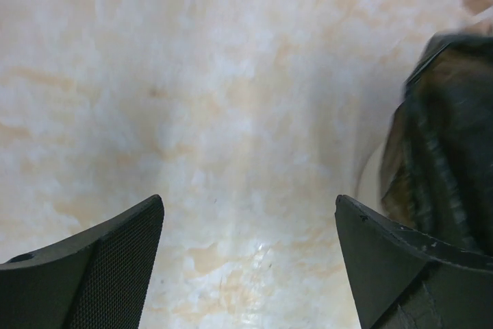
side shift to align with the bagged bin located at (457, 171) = right 0.129 m
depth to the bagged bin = 0.181 m
